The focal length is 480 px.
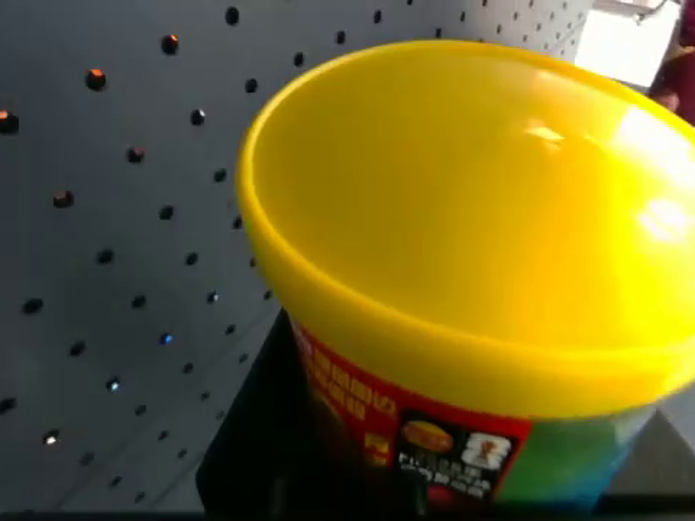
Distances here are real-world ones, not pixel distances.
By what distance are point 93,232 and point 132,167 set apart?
0.081ft

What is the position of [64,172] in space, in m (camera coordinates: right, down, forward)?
(-0.084, -0.026, 0.149)

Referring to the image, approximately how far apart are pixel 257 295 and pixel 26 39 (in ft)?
0.43

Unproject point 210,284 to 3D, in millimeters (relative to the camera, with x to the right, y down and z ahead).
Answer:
(-58, 11, 208)

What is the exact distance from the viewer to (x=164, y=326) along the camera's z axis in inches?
7.78

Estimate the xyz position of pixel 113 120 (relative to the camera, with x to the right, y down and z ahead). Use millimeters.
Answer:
(-72, -43, 154)

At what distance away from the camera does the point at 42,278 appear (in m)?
0.16

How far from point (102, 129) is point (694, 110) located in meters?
0.34

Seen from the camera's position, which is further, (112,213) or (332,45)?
(332,45)

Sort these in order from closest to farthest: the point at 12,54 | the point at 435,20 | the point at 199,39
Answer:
the point at 12,54 < the point at 199,39 < the point at 435,20

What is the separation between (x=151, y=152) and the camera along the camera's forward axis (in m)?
0.17

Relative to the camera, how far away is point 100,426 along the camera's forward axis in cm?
19.4

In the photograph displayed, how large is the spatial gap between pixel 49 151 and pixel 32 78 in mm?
20

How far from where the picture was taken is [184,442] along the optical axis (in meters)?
0.23

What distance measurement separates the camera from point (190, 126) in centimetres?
17.4

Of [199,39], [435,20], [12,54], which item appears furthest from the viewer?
[435,20]

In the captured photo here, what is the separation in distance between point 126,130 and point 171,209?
33mm

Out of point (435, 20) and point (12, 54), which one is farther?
point (435, 20)

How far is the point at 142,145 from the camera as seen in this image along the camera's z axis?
0.16 metres

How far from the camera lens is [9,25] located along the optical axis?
12.8 cm

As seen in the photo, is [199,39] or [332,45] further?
[332,45]

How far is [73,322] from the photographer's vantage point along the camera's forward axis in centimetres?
16.9

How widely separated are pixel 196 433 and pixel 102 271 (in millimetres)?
108
